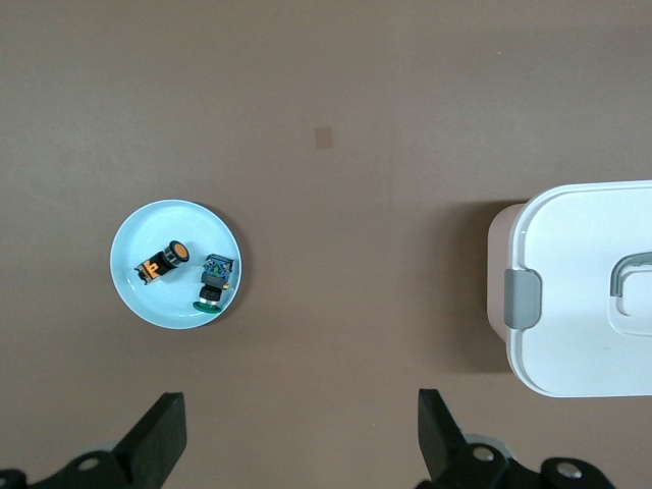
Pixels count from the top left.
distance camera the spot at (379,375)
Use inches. The camera is 23.2 in from the spot at (379,375).
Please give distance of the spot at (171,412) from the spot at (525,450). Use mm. ~641 mm
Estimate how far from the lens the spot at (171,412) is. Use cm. Roughly 13.7 cm.
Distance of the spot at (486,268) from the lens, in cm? Approximately 56.8 cm.
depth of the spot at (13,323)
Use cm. 58.2 cm from the camera.
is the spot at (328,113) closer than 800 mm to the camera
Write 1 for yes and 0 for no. 1
